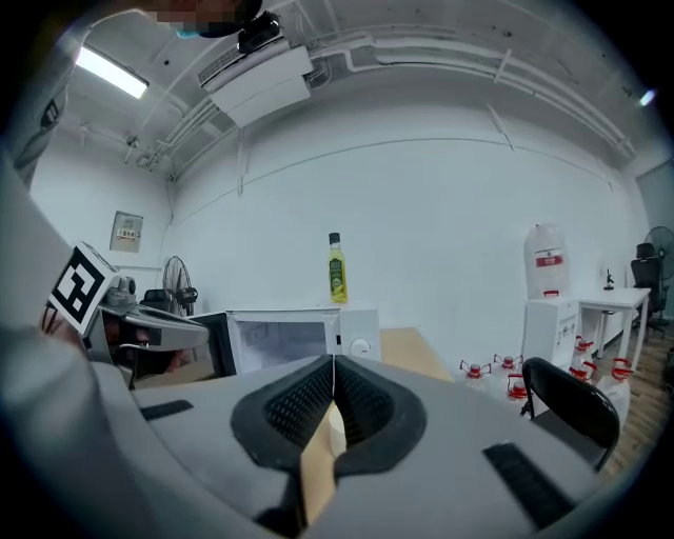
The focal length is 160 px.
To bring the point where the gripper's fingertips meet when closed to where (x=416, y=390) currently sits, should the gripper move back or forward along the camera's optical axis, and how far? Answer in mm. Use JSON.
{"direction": "back", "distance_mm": 51}

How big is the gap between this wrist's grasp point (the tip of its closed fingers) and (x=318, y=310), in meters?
0.254

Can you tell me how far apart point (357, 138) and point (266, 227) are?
42.02 inches

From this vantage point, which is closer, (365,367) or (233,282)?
(365,367)

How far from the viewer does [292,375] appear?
7.8 cm

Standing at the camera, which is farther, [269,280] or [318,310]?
[269,280]

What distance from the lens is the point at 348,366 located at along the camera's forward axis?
9.0 cm

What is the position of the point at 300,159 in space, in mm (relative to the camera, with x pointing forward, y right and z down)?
(1191, -312, -1006)

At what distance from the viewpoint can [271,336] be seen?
610 millimetres

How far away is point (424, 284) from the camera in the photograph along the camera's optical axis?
914 millimetres

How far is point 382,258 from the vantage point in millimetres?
989

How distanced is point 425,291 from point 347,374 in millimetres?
989

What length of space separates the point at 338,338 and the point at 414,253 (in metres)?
0.816

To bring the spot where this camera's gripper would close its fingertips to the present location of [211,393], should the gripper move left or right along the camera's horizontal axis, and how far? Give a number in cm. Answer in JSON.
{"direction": "left", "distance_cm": 4.5}

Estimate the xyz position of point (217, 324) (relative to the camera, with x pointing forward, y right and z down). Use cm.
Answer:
(36.3, -32.3, 13.6)

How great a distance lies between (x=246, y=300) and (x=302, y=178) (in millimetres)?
1129

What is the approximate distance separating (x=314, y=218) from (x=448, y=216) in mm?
928

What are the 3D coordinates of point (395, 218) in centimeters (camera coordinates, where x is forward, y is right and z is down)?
(97.8, 38.7, -37.1)

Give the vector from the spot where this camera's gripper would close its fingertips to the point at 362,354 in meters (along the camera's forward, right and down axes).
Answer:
(0.184, 0.058, 0.103)

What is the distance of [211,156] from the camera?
1.515m

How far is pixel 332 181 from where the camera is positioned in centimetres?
110.4

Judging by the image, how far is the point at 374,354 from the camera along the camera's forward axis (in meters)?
0.300

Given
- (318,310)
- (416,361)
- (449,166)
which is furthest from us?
(449,166)

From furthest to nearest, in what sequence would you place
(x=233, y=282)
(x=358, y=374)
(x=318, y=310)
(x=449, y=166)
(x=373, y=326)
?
(x=233, y=282), (x=449, y=166), (x=318, y=310), (x=373, y=326), (x=358, y=374)

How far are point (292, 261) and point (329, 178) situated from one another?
701 millimetres

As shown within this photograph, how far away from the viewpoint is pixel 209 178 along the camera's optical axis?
58.42 inches

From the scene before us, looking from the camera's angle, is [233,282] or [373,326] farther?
[233,282]
